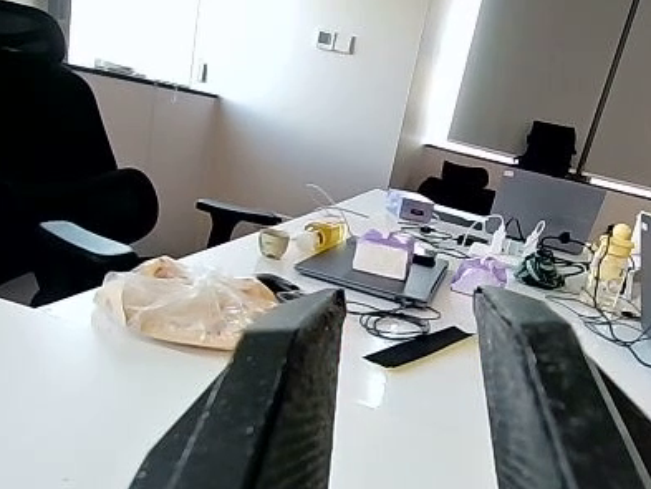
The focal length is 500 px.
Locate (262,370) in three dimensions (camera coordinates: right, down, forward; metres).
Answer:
(-0.008, 0.017, 0.068)

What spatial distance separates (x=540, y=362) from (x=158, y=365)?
49.4 cm

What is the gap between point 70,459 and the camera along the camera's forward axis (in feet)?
1.229

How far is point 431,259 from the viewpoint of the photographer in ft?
3.341

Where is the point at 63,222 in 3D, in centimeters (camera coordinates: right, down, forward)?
(-51.5, -4.0, 109.6)

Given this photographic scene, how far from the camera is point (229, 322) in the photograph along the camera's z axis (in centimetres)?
56.4

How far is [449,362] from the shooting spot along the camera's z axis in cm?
62.8

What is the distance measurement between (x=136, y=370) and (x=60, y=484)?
148 mm

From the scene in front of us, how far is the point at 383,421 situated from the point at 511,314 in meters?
0.434

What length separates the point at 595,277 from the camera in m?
1.004

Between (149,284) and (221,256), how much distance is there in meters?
0.261

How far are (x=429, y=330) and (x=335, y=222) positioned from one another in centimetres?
39.5

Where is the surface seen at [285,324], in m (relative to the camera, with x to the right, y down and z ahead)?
(-0.006, 0.012, 0.078)

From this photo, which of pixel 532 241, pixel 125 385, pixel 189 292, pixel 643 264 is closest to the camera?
pixel 125 385

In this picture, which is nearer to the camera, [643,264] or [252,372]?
[252,372]

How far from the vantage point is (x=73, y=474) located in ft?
1.185

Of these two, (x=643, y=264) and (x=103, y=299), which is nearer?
(x=103, y=299)

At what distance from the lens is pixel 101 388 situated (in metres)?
0.459

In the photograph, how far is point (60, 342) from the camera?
1.707 ft

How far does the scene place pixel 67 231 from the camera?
3.463ft

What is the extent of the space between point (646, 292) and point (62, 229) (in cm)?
112.9

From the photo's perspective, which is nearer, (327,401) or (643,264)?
(327,401)

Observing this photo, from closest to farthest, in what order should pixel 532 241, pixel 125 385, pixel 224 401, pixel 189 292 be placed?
pixel 224 401 → pixel 125 385 → pixel 189 292 → pixel 532 241
